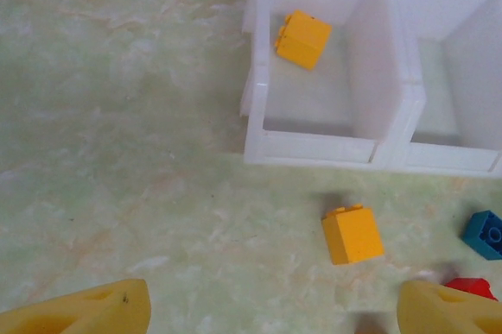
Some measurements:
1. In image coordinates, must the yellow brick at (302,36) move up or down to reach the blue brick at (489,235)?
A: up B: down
B: down
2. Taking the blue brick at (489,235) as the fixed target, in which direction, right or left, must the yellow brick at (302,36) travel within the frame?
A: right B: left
A: right
